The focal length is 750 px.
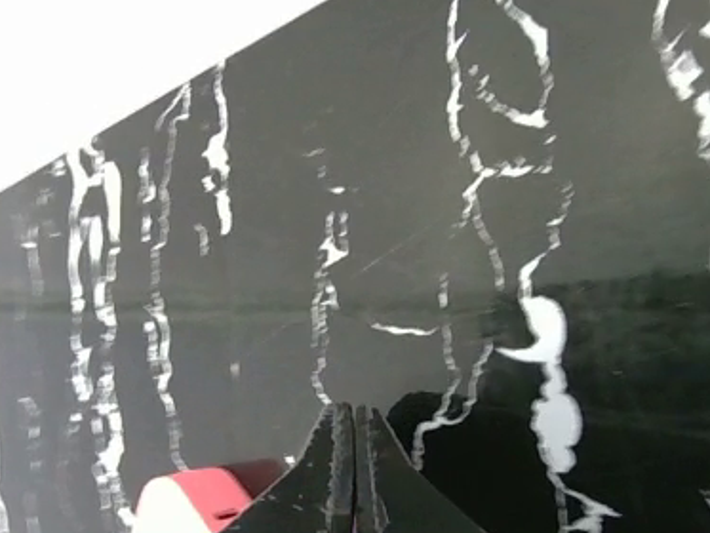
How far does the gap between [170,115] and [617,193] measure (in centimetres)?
14.1

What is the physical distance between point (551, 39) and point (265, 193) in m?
0.08

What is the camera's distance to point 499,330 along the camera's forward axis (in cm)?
12.8

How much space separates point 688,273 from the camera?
0.342 ft

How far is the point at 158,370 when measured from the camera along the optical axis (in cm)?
21.8

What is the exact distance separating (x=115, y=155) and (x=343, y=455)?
0.534 feet

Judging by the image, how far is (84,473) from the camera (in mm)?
258

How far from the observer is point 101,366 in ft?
0.81

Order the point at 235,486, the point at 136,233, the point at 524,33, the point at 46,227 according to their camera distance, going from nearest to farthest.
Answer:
the point at 524,33 < the point at 235,486 < the point at 136,233 < the point at 46,227

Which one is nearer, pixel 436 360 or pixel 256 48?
pixel 436 360

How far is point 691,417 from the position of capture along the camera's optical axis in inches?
4.04

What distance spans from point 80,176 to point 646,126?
206mm

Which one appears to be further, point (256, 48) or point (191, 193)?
point (191, 193)

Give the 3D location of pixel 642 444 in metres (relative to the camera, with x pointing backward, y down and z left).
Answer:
(-0.108, 0.026, -0.043)

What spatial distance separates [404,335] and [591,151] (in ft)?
0.16

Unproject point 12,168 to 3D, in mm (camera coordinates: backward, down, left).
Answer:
(-301, -39, 136)

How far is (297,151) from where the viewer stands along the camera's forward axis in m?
0.17

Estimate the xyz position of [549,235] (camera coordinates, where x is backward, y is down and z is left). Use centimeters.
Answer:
(-12.2, -0.5, -3.2)

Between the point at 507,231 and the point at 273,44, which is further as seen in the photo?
the point at 273,44

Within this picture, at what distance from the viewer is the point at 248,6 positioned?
0.18 metres

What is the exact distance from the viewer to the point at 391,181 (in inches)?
5.86

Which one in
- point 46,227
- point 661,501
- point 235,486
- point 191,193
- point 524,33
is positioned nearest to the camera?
point 661,501

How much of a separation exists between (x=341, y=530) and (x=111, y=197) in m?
0.18
